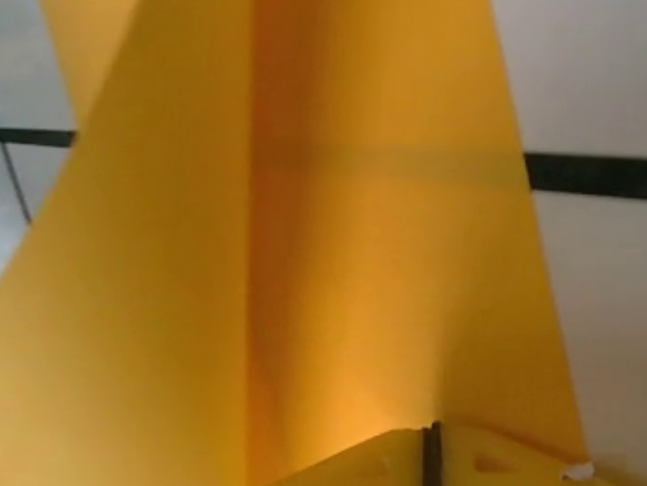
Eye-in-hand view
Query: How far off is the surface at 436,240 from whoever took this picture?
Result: 8.3 centimetres
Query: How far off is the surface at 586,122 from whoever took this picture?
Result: 6.4 centimetres
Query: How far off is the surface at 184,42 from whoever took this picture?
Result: 9.3 centimetres
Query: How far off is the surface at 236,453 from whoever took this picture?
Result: 12.3 centimetres
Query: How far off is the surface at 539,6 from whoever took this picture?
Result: 6.3 centimetres
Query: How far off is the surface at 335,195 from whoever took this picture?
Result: 9.5 centimetres
